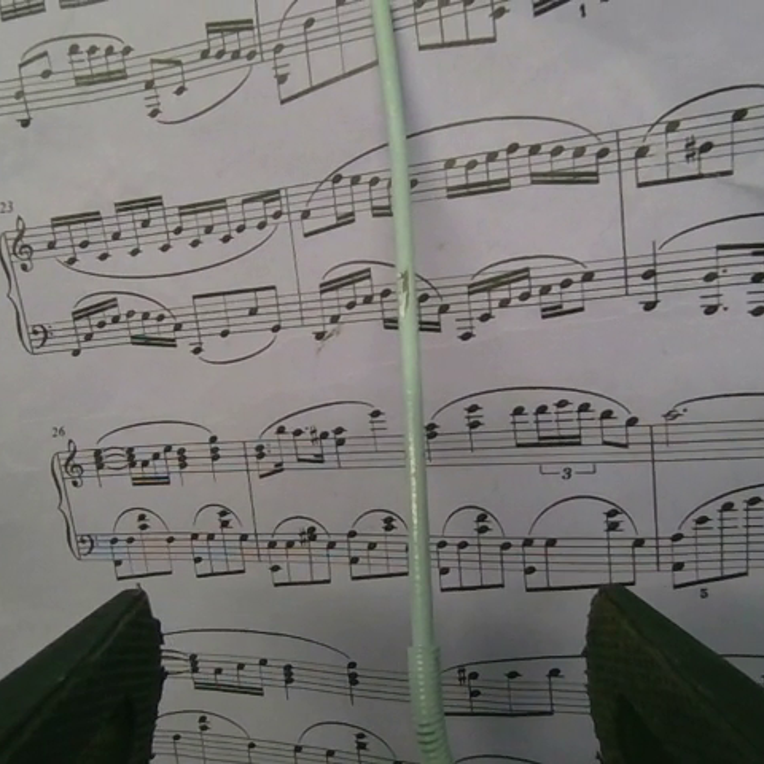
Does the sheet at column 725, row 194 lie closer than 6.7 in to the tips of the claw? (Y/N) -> Y.
